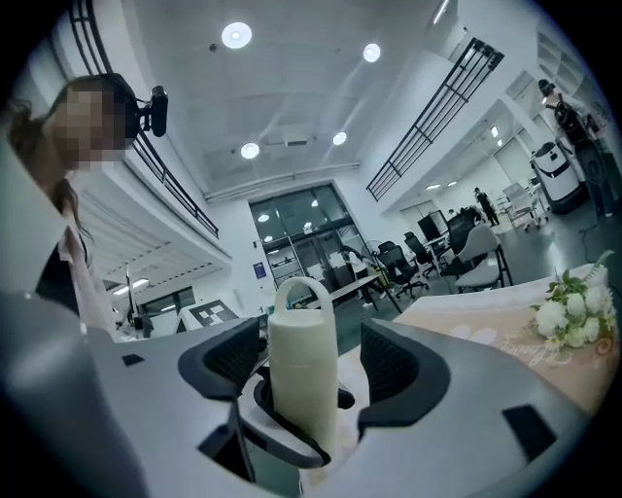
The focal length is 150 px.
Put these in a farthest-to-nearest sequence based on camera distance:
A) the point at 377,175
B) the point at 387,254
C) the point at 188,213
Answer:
1. the point at 377,175
2. the point at 387,254
3. the point at 188,213

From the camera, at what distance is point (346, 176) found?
5952 millimetres

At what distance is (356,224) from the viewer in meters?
5.435

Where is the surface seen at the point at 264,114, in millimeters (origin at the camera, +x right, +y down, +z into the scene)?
(-1159, -3531, 3024)

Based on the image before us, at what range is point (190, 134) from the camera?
8.355ft

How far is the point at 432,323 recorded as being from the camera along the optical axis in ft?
1.224

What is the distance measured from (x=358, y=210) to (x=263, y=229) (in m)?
3.620

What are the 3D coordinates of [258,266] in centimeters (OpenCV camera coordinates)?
(-151.9, 56.9, 426.6)

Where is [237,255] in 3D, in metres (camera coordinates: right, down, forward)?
(-2.177, 0.252, 4.250)

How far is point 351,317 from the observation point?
2.917 m

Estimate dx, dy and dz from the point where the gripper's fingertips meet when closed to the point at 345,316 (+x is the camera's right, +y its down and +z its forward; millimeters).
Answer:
(862, 1555, 3049)

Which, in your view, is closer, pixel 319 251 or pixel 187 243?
pixel 187 243

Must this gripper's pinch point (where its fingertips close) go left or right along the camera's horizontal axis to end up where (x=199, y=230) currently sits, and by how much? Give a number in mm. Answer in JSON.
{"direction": "left", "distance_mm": 1974}

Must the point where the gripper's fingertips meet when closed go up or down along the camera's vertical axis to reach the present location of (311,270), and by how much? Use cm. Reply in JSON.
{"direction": "down", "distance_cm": 71.8}

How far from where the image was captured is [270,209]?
5.231 meters

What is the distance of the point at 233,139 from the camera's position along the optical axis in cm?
332.7

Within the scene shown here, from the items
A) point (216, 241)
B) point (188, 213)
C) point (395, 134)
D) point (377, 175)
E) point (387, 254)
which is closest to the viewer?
point (188, 213)

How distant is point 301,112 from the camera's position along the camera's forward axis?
3.324 m

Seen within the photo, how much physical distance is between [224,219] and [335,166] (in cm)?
474.7

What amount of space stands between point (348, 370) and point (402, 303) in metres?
2.579

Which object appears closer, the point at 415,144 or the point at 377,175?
the point at 415,144

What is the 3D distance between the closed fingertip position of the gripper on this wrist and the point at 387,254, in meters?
2.822

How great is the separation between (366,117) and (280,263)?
5.750 metres

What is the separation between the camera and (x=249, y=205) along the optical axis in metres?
5.080

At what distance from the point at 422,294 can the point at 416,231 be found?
450.2 centimetres

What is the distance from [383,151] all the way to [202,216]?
626.3cm
